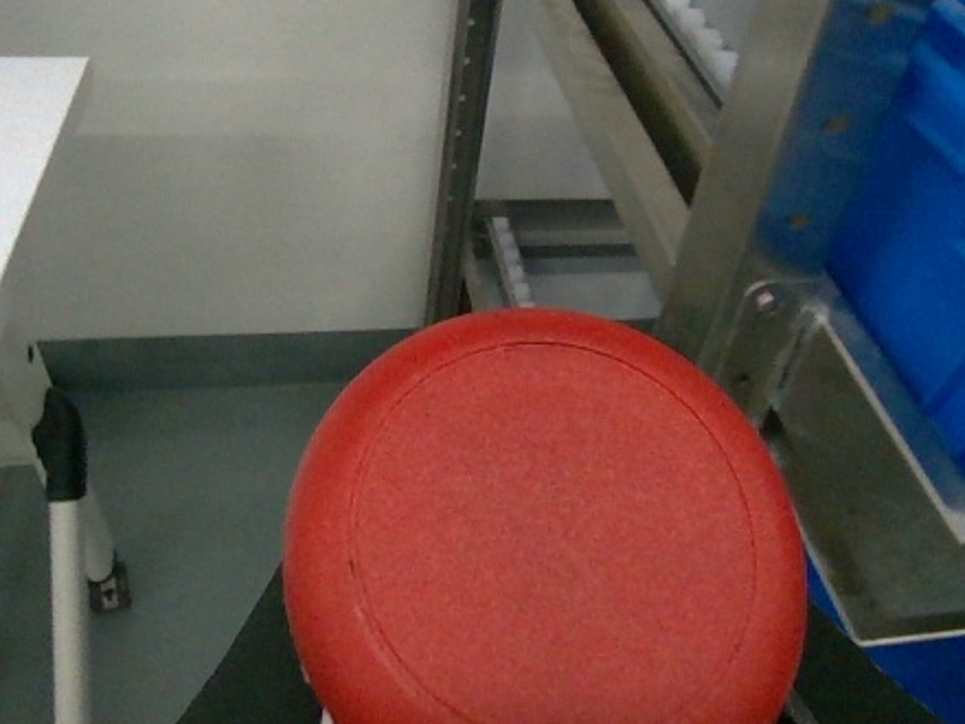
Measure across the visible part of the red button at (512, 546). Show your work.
Actual size: about 3.8 cm
Edge pixels: (286, 546), (801, 546)
Apparent size = 801 - 286 = 515 px
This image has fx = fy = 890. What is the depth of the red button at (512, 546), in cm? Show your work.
Distance from the camera = focal length * actual size / apparent size = 890 * 3.8 / 515 = 6.6 cm
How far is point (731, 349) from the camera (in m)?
0.475
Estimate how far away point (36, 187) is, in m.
0.620
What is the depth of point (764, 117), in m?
0.407
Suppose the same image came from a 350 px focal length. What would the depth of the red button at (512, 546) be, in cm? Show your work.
Distance from the camera = focal length * actual size / apparent size = 350 * 3.8 / 515 = 2.6 cm
